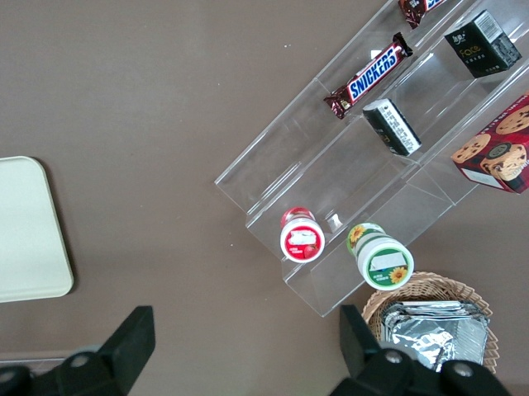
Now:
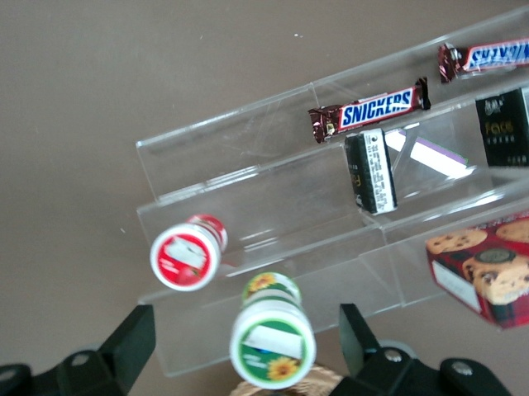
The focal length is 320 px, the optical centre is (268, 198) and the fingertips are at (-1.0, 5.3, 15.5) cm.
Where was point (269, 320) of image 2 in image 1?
[377, 251]
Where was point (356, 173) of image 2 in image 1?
[383, 134]
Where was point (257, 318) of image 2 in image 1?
[370, 254]
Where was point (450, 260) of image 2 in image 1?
[471, 164]
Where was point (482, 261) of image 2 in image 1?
[491, 157]
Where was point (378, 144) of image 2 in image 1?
[390, 109]
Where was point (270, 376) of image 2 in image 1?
[393, 281]
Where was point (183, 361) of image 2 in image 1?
[328, 304]
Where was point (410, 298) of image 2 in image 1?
[457, 198]
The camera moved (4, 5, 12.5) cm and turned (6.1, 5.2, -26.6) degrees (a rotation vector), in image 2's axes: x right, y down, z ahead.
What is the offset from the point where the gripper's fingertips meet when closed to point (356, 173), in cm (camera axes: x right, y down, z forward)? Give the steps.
Match in image 1: (383, 134)
Lens distortion: small
Corrected for the turn = (383, 134) rotated by (-6.1, -5.2, 26.6) degrees = (360, 218)
Parallax in y = 218 - 173 = 45 px
Pixels from centre = 218 - 198 = 20 px
Depth = (focal length · move down - pixels from centre · move ahead) / parallax = (320 · 5 - 20 · 12.5) / 45 = (1600 - 250) / 45 = 1350 / 45 = 30.0 cm
Right of the camera = (x - centre x) · depth / focal length = (356 - 268) · 30.0 / 320 = 8.2 cm
Down from the camera = (y - centre y) · depth / focal length = (173 - 198) · 30.0 / 320 = -2.3 cm
Offset = (right, down, depth) - fingertips = (8.2, -2.3, 30.0) - (-1.0, 5.3, 15.5) = (9.2, -7.6, 14.5) cm
Between the fingers? no
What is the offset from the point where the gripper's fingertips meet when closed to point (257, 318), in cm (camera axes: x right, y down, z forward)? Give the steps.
Match in image 1: (370, 254)
Lens distortion: small
Corrected for the turn = (370, 254) rotated by (-6.1, -5.2, 26.6) degrees = (299, 321)
Parallax in x = 299 - 257 = 42 px
Pixels from centre = 299 - 268 = 31 px
Depth = (focal length · move right - pixels from centre · move ahead) / parallax = (320 · 4 - 31 · 12.5) / 42 = (1280 - 387.5) / 42 = 892.5 / 42 = 21.2 cm
Right of the camera = (x - centre x) · depth / focal length = (257 - 268) · 21.2 / 320 = -0.7 cm
Down from the camera = (y - centre y) · depth / focal length = (318 - 198) · 21.2 / 320 = 8.0 cm
Offset = (right, down, depth) - fingertips = (-0.7, 8.0, 21.2) - (-1.0, 5.3, 15.5) = (0.3, 2.7, 5.7) cm
Between the fingers? no
